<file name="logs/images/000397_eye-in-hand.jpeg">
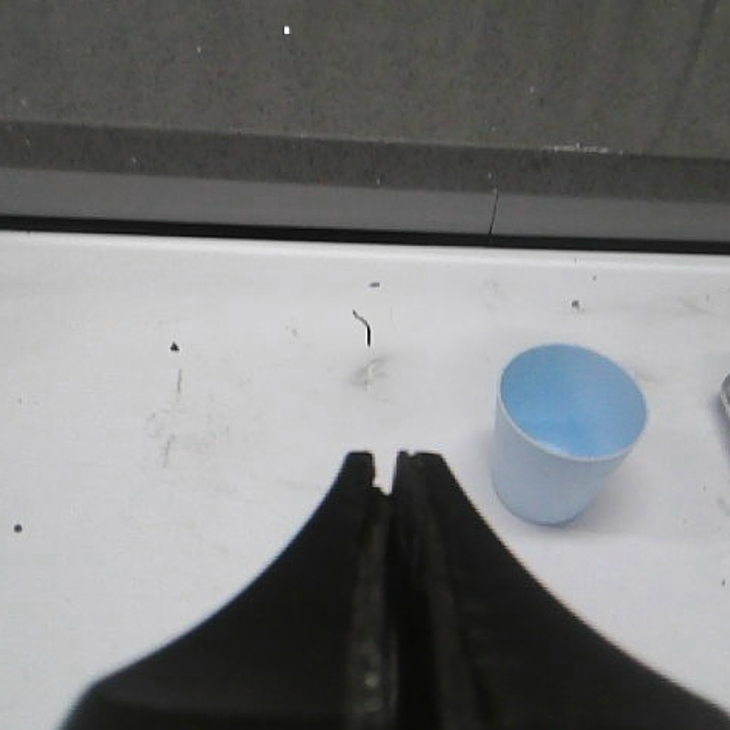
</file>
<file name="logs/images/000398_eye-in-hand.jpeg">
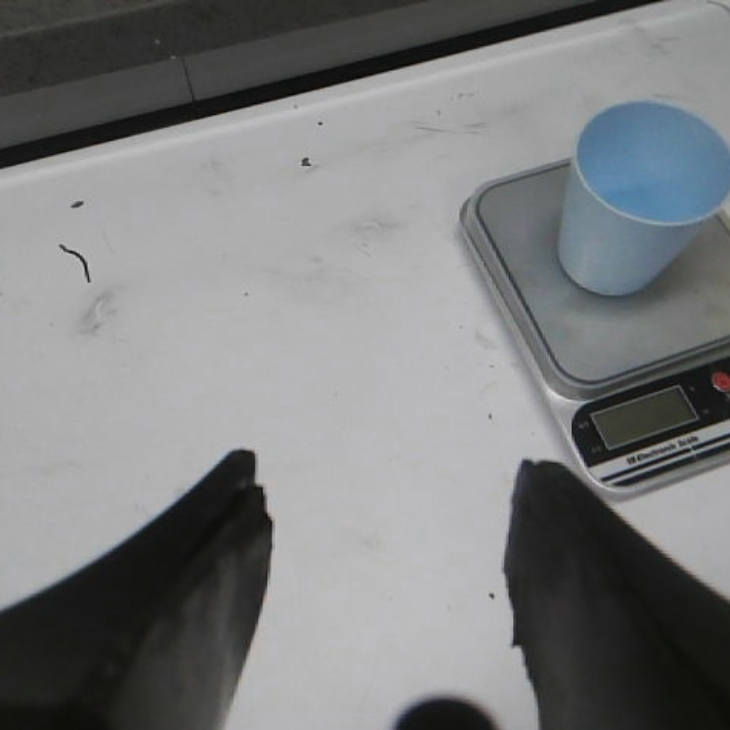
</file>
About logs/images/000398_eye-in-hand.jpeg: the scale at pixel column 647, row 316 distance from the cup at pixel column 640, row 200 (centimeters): 6.4
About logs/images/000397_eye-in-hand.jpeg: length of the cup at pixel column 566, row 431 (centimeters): 10.0
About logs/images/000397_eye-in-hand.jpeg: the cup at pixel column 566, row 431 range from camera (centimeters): 44.9
